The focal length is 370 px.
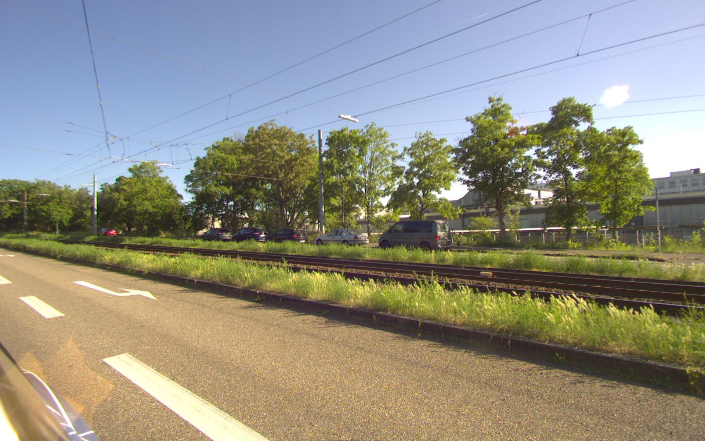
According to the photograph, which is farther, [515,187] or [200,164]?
[200,164]

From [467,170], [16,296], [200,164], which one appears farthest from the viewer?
[200,164]

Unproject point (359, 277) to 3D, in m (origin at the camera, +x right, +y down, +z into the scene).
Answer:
(0.36, 1.65, 10.66)

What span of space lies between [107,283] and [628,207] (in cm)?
2649

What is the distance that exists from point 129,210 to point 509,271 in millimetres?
74398

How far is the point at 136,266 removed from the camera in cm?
1219

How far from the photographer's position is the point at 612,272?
10136 mm

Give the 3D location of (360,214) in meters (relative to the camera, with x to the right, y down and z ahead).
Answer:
(1.64, -0.53, 44.63)

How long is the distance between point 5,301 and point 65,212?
295 ft

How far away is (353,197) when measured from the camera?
132 feet

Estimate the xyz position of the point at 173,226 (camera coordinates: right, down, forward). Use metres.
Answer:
(-29.52, 1.20, 62.48)

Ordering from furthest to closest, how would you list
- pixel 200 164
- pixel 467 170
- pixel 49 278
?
pixel 200 164 → pixel 467 170 → pixel 49 278

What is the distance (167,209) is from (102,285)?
58.3 meters

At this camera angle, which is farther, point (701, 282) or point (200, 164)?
point (200, 164)

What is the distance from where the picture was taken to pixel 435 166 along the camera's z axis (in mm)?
32208

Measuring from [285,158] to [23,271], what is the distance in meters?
28.3

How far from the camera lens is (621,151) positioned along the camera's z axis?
904 inches

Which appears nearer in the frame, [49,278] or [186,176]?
[49,278]

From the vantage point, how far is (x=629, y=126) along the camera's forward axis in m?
23.9

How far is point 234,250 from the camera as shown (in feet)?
74.3

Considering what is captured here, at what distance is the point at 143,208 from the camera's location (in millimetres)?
63662

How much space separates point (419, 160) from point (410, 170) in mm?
1376

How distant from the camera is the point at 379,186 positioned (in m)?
39.7
